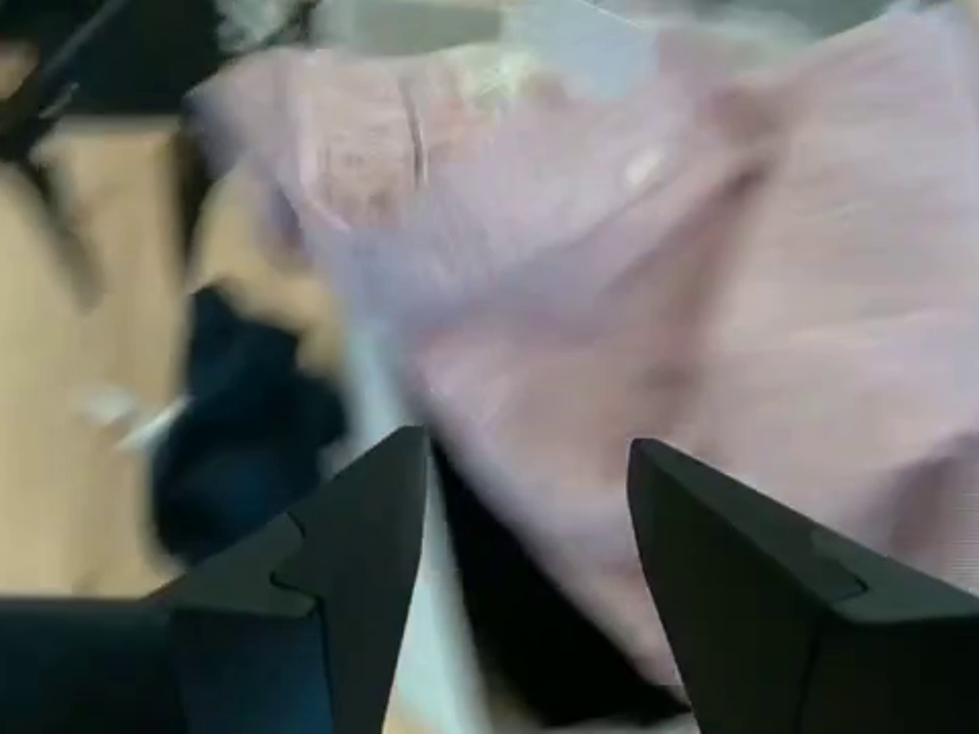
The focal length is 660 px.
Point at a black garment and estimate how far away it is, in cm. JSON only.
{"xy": [262, 418], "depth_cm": 41.9}
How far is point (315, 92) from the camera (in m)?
0.315
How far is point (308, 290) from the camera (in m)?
0.509
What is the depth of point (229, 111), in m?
0.305
